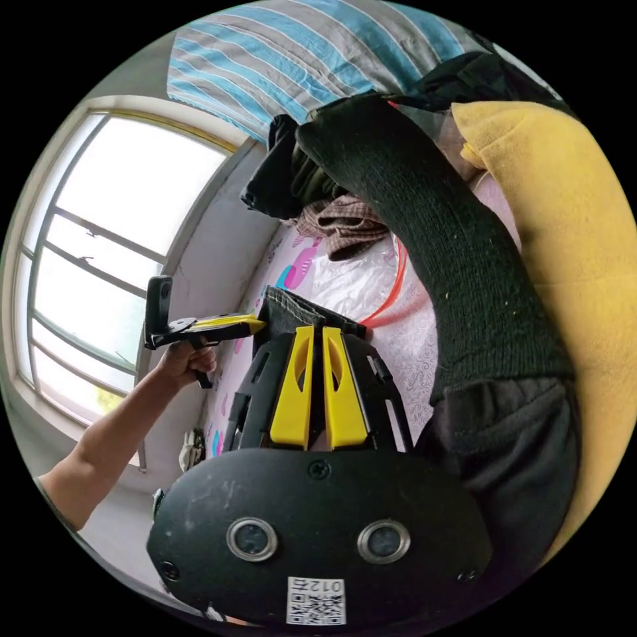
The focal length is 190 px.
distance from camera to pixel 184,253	0.95 m
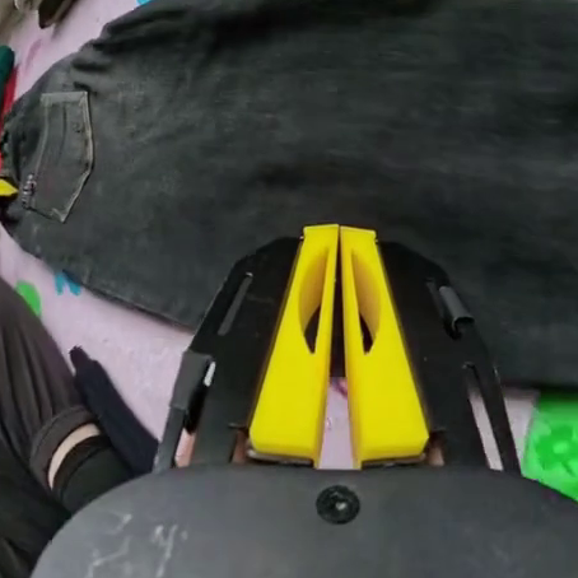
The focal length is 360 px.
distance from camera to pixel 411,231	0.21 m
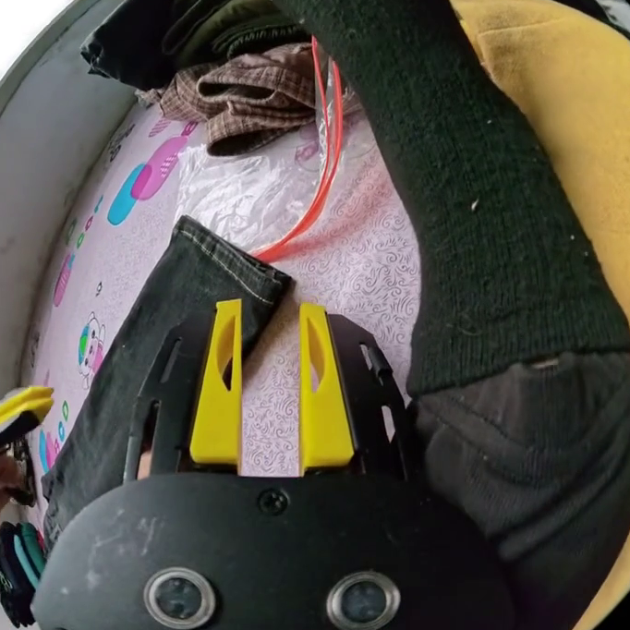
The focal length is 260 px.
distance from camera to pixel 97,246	0.48 m
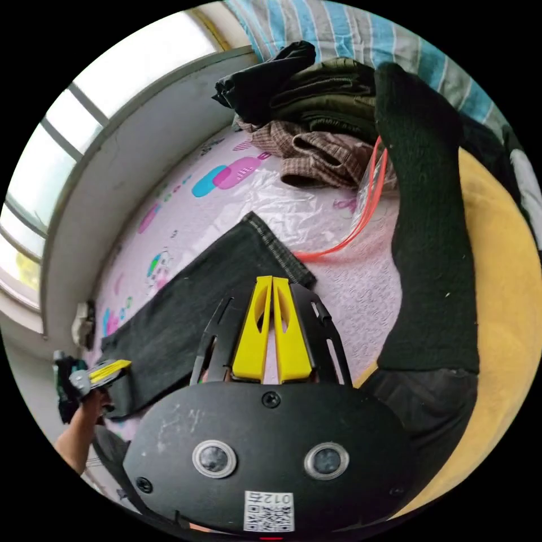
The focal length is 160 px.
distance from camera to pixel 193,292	0.32 m
